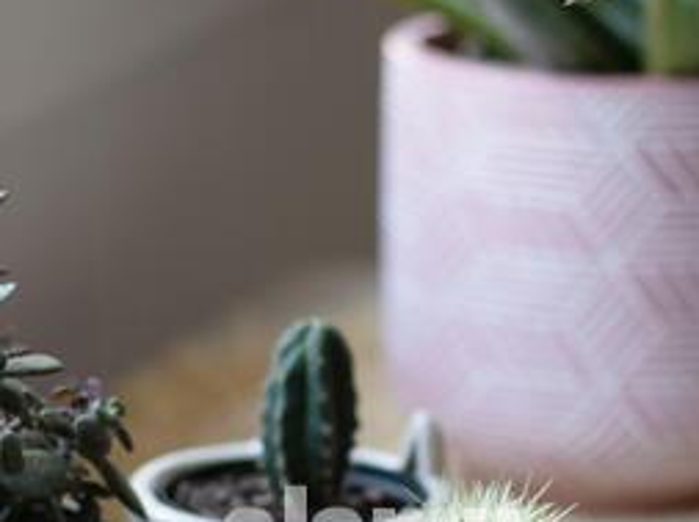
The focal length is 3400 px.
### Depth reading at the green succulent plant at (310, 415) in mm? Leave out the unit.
886

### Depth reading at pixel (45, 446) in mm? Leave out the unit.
824

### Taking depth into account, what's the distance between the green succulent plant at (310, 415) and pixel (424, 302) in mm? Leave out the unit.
221

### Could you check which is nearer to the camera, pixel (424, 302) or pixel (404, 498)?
pixel (404, 498)

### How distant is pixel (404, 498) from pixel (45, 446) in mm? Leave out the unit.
126

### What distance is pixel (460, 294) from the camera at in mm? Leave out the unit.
1081

